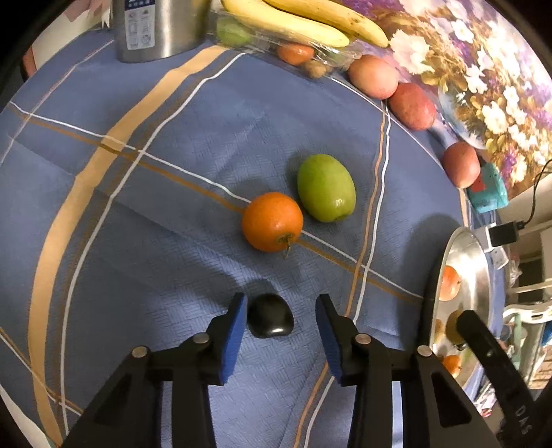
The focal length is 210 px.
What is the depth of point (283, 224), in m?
0.115
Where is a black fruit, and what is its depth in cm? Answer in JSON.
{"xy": [270, 319], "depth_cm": 11.5}
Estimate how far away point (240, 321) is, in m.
0.097
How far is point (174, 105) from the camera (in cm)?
13.5
